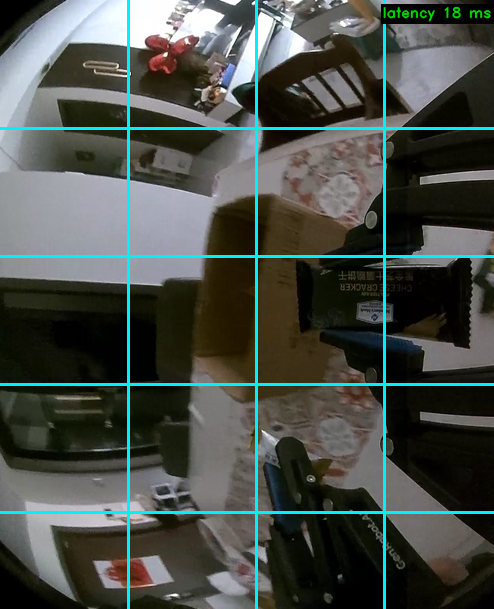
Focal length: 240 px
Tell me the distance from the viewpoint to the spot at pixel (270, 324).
24.7 centimetres.
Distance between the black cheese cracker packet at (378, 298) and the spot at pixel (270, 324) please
15.5 centimetres.
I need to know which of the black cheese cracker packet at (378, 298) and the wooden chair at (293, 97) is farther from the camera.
The wooden chair.
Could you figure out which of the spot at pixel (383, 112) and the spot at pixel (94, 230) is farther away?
The spot at pixel (94, 230).
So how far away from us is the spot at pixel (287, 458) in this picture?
11.1 centimetres.
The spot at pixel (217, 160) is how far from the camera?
241.1 centimetres.
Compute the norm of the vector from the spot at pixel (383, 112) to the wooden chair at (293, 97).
28.7 centimetres.
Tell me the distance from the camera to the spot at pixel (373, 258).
8.1 centimetres.
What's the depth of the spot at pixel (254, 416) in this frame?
48.9 centimetres.
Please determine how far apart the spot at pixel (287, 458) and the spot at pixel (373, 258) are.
11.0 centimetres.
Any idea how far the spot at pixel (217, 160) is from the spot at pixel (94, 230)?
190.1 centimetres.
